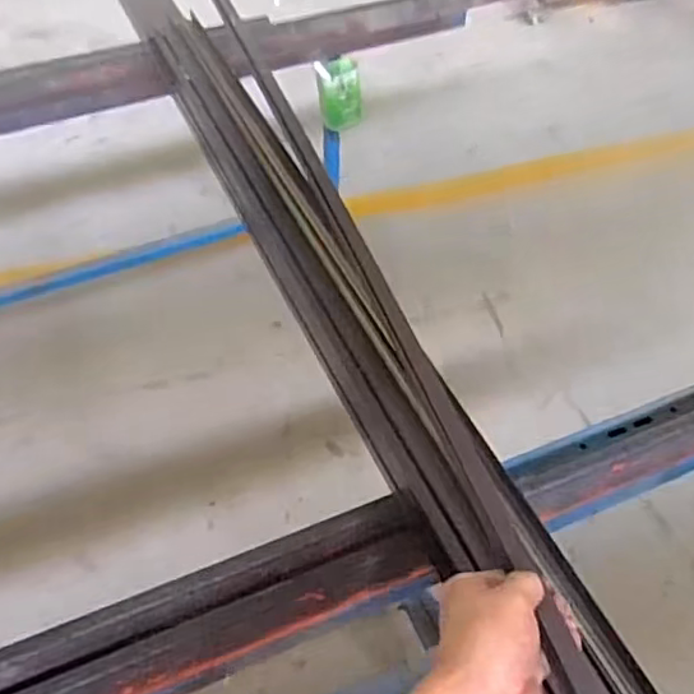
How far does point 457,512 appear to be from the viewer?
2.438 ft

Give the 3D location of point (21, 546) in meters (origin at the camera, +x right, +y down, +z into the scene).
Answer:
(-0.814, 0.494, 1.891)

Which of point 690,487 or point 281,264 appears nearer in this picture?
point 281,264

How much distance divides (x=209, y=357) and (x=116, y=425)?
0.312m

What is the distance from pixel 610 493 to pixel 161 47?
1094 millimetres

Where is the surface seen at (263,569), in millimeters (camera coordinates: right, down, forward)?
(-84, 221, 766)

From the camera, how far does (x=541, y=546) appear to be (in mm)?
705

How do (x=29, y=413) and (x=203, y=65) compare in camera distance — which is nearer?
(x=203, y=65)

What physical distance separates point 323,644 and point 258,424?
2.075 ft

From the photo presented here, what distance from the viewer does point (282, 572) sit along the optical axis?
77.2 cm

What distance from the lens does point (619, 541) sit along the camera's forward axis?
1696mm

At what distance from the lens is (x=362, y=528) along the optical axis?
79.0cm

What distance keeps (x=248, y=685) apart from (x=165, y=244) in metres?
1.268

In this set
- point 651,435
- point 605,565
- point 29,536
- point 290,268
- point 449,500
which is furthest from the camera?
point 29,536

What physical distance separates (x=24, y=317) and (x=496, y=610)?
2044 millimetres

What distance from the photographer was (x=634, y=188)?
8.263 feet

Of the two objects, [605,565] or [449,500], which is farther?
[605,565]

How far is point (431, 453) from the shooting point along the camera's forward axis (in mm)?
788

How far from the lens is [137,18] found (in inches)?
61.73

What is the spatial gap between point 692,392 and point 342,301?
0.454 meters

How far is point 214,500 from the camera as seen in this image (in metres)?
1.925

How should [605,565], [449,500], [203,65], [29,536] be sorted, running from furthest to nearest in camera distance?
[29,536] → [605,565] → [203,65] → [449,500]

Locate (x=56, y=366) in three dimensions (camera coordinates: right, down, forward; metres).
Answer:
(-0.843, 0.054, 2.161)
